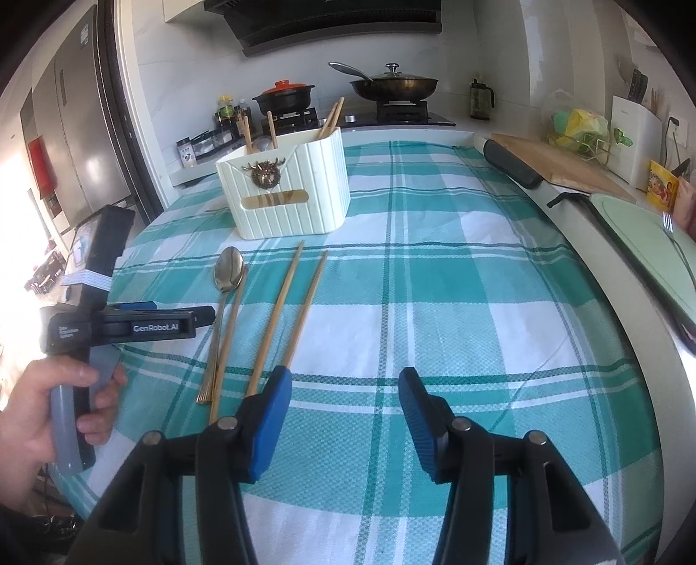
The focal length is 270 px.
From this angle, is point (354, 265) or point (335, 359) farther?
point (354, 265)

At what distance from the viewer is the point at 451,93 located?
87.7 cm

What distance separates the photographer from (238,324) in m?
0.248

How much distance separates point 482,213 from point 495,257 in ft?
0.354

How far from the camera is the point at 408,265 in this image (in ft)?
0.904

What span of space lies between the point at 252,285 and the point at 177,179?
830mm

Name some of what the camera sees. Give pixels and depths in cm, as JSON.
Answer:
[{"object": "bench", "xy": [435, 304], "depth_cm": 23.1}]

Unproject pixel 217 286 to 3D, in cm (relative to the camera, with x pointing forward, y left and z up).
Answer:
(29.2, 14.9, 1.8)

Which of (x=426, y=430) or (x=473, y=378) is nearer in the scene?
(x=426, y=430)

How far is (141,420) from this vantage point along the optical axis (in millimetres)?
174

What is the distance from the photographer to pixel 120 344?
0.814 feet

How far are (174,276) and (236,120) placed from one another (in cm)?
109.6

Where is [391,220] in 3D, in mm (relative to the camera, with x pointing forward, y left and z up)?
(344, -64, 108)

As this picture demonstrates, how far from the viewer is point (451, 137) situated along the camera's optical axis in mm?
593

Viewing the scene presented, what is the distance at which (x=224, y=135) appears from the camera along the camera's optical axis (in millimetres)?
912

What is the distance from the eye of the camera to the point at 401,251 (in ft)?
0.970

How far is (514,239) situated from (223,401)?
14.42 inches

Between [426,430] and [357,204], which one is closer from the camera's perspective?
[426,430]
